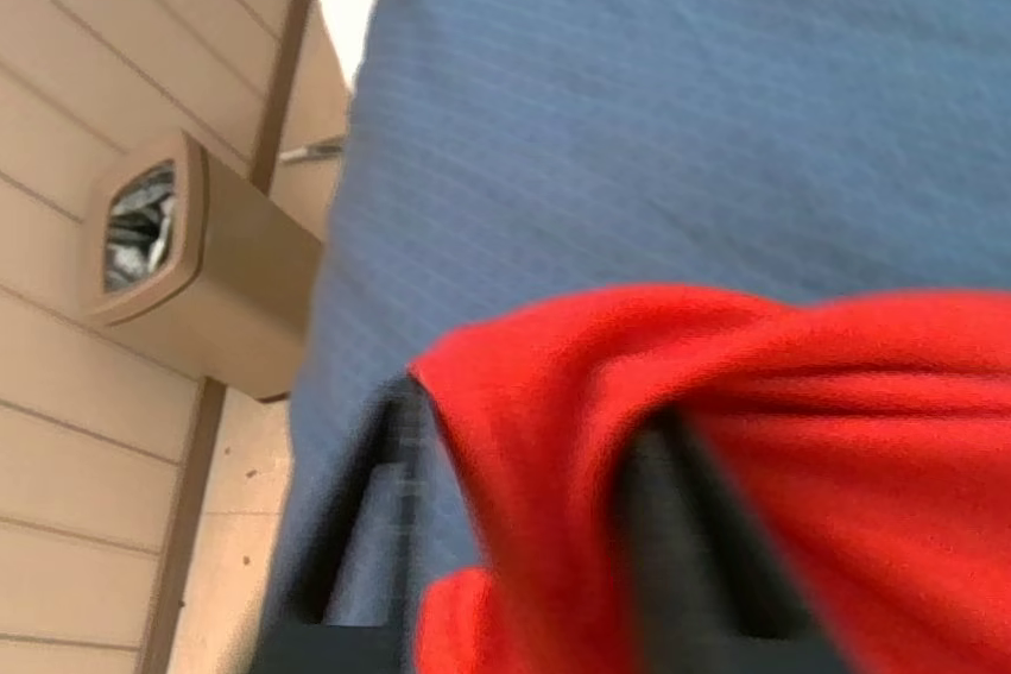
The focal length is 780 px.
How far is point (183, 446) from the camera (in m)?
1.091
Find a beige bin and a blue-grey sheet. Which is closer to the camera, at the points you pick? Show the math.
Beige bin: at (202, 307), depth ≈ 89.7 cm
Blue-grey sheet: at (789, 140), depth ≈ 18.5 cm
Depths: 18.5 < 89.7
Closer: blue-grey sheet
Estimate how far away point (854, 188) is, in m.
0.174
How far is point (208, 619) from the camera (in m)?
1.034
